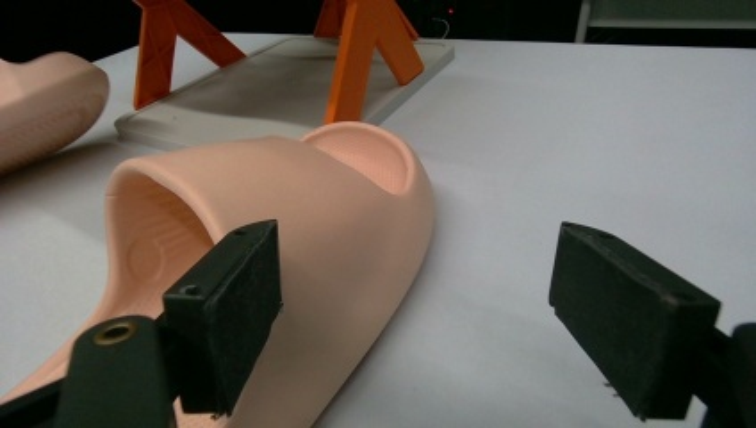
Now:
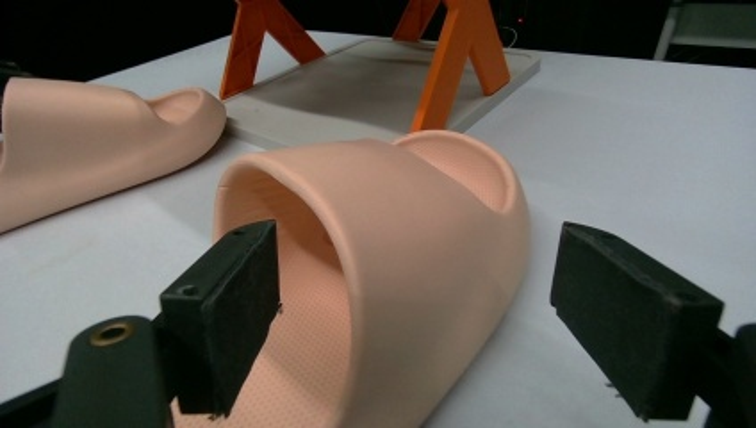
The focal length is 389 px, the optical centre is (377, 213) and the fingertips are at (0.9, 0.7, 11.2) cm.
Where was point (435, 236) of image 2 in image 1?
[326, 222]
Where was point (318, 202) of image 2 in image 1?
[196, 200]
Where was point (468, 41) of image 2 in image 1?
[372, 34]
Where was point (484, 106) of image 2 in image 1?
[399, 95]
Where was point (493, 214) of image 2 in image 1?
[390, 197]
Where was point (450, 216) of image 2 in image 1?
[342, 202]
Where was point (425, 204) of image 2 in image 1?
[315, 193]
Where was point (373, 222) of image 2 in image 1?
[257, 215]
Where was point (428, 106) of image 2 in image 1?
[339, 99]
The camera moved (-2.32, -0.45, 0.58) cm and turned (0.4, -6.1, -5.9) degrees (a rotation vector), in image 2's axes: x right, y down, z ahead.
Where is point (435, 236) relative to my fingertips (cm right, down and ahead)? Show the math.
Match in image 1: (326, 222)
Lens distortion: small
Corrected for the turn = (326, 222) rotated by (-0.4, 6.1, 5.9) degrees = (367, 222)
Disparity in x = 367 - 435 = -68 px
Pixels from centre = 367 - 377 = -10 px
Depth = (focal length * move right - pixels from centre * move ahead) / disparity = (389 * (-2.32) - (-10) * 0.58) / (-68) = (-902.48 - (-5.8)) / (-68) = -896.68 / (-68) = 13.2 cm
Right of the camera = (x - centre x) * depth / focal length = (435 - 377) * 13.2 / 389 = 2.0 cm
Down from the camera = (y - centre y) * depth / focal length = (236 - 213) * 13.2 / 389 = 0.8 cm
From the fingertips = (right, down, depth) - fingertips = (2.0, 0.8, 13.2) - (0.9, 0.7, 11.2) = (1.1, 0.1, 2.0) cm
If I closed now, would that point be between the fingertips? no
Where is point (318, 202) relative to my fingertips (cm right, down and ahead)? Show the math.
Match in image 1: (196, 200)
Lens distortion: small
Corrected for the turn = (196, 200) rotated by (-0.4, 6.1, 5.9) degrees = (246, 188)
Disparity in x = 246 - 318 = -72 px
Pixels from centre = 246 - 377 = -131 px
Depth = (focal length * move right - pixels from centre * move ahead) / disparity = (389 * (-2.32) - (-131) * 0.58) / (-72) = (-902.48 - (-75.98)) / (-72) = -826.5 / (-72) = 11.5 cm
Right of the camera = (x - centre x) * depth / focal length = (318 - 377) * 11.5 / 389 = -1.7 cm
Down from the camera = (y - centre y) * depth / focal length = (202 - 213) * 11.5 / 389 = -0.3 cm
From the fingertips = (right, down, depth) - fingertips = (-1.7, -0.3, 11.5) - (0.9, 0.7, 11.2) = (-2.6, -1.0, 0.3) cm
If I closed now, would that point be between the fingertips? maybe
